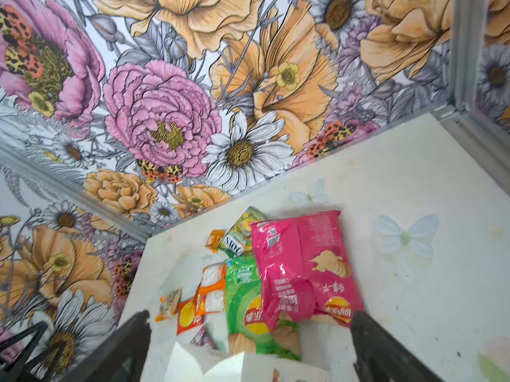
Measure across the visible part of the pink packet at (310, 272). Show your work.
Actual size ≈ 17.7 cm
Endpoints: (261, 280), (350, 266)
Size in pixels = √((350 − 261)² + (280 − 266)²) = 90 px
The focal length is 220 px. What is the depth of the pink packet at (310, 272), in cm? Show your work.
Depth = focal length × actual size ÷ size in pixels = 220 × 17.7 ÷ 90 = 43.3 cm
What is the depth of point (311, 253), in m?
0.436
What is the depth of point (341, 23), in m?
0.457
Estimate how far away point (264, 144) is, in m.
0.675
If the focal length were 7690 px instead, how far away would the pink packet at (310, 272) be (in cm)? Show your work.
Depth = focal length × actual size ÷ size in pixels = 7690 × 17.7 ÷ 90 = 1512.4 cm
